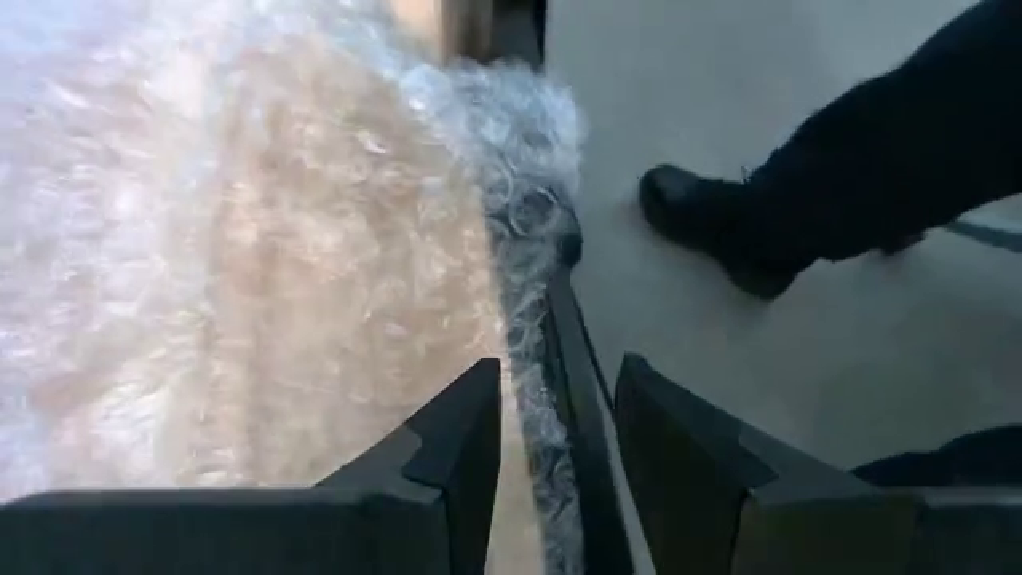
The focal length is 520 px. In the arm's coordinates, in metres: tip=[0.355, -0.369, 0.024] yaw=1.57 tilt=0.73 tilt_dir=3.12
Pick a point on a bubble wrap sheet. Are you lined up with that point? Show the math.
Bubble wrap sheet: pixel (285, 218)
Spot straight below the gripper: (551, 406)
Offset right in the picture ≈ -0.077 m
Offset up in the picture ≈ 0.053 m
Picture right, in the arm's axes = (cos(yaw), sin(yaw)) = (cos(1.57), sin(1.57)) = (0.001, 1.000)
Picture up, in the arm's axes = (-sin(yaw), cos(yaw)) = (-1.000, 0.001)
Move = offset right · picture right + offset up · picture up = -0.077 · (0.001, 1.000) + 0.053 · (-1.000, 0.001) = (-0.053, -0.077) m
New position = tip + move = (0.355, -0.369) + (-0.053, -0.077) = (0.302, -0.446) m
Distance to move = √((-0.053)² + (-0.077)²) = 0.093 m
Lined up (within 0.02 m)? 0.093 ≥ 0.02, so no
